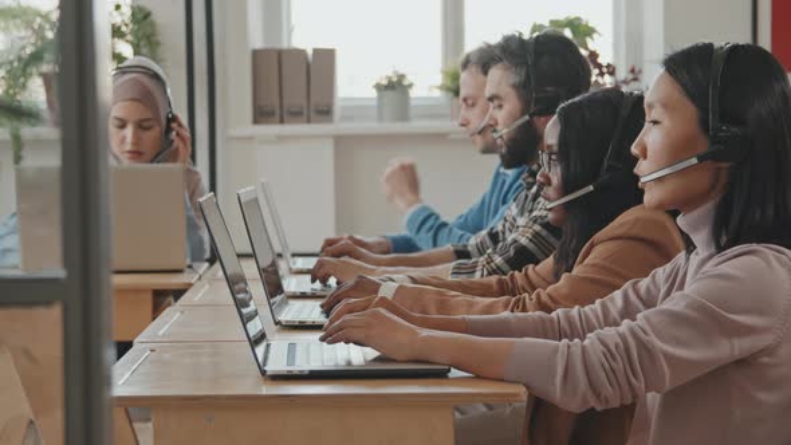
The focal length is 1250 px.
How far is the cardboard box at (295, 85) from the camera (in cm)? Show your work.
Endpoints: (293, 48), (293, 123)
Real span: about 31.4 cm
Apparent span = 123 - 48 = 75 px
Distance = focal length * real span / apparent span = 1250 * 31.4 / 75 = 523.3 cm
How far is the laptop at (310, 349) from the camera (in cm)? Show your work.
Endpoints: (202, 197), (445, 376)
Real span: about 43.7 cm
Apparent span = sqrt((445 - 202)^2 + (376 - 197)^2) = 302 px
Distance = focal length * real span / apparent span = 1250 * 43.7 / 302 = 180.9 cm
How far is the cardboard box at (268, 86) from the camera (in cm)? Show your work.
Endpoints: (266, 47), (267, 124)
Real span: about 31.9 cm
Apparent span = sqrt((267 - 266)^2 + (124 - 47)^2) = 77 px
Distance = focal length * real span / apparent span = 1250 * 31.9 / 77 = 517.9 cm
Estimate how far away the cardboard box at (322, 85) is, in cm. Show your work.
Endpoints: (322, 48), (322, 123)
Real span: about 31.1 cm
Apparent span = 123 - 48 = 75 px
Distance = focal length * real span / apparent span = 1250 * 31.1 / 75 = 518.3 cm
